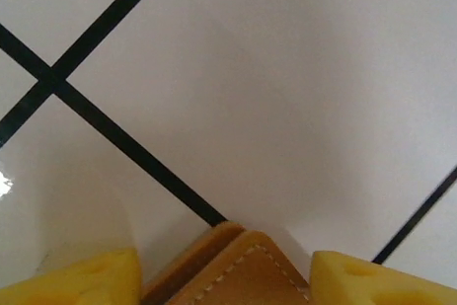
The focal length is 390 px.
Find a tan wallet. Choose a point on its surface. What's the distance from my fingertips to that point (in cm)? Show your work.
Where the fingertips would meet: at (224, 269), depth ≈ 9.4 cm
Tan wallet: at (230, 302), depth ≈ 9.3 cm
Forward = object depth - fingertip depth = 9.3 - 9.4 = -0.1 cm
Right of the fingertips ≈ 0.1 cm
Down from the fingertips ≈ 0.8 cm
Total distance = √(forward² + right² + down²) = √((-0.1)² + 0.1² + 0.8²) = 0.8 cm
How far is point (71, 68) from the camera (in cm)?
8.5
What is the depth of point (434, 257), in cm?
11.9
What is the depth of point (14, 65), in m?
0.082
